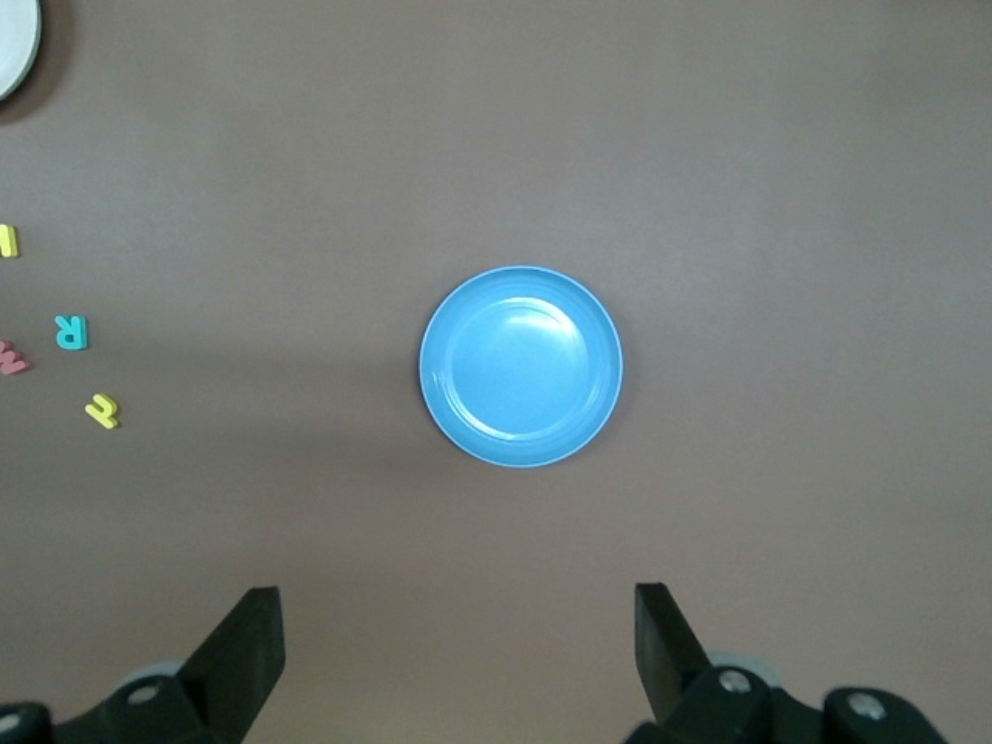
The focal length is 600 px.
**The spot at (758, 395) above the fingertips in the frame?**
yes

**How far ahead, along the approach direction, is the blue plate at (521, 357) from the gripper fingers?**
44cm

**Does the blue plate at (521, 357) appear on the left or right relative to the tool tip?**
right

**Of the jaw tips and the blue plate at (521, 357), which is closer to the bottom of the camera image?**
the jaw tips

